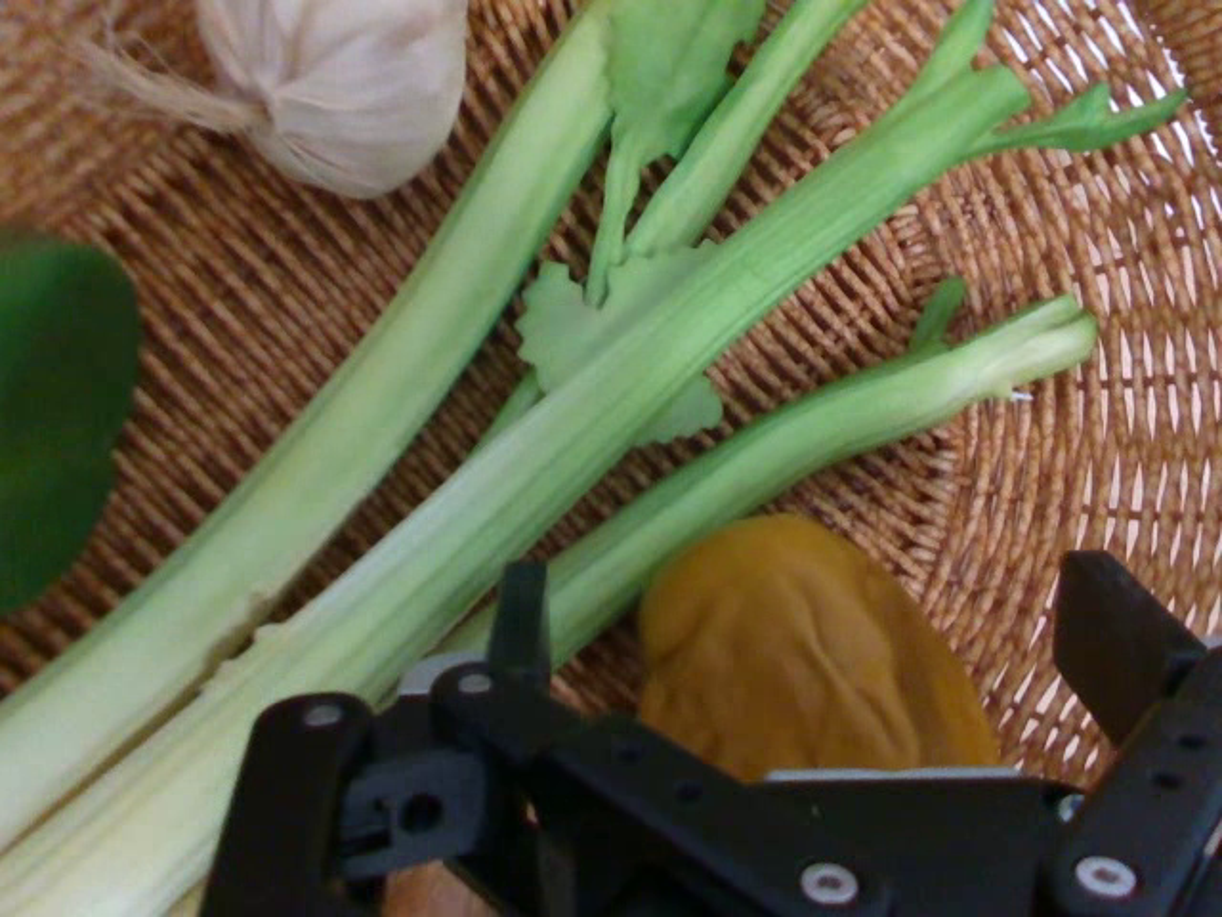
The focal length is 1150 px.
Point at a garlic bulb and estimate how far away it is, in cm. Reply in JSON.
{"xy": [337, 79], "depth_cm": 19.3}
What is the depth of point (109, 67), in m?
0.182
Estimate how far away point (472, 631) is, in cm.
20.1
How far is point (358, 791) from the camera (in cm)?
12.5
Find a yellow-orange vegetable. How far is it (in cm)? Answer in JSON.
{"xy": [804, 660], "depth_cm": 18.2}
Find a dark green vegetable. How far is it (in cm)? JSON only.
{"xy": [58, 421], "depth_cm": 17.9}
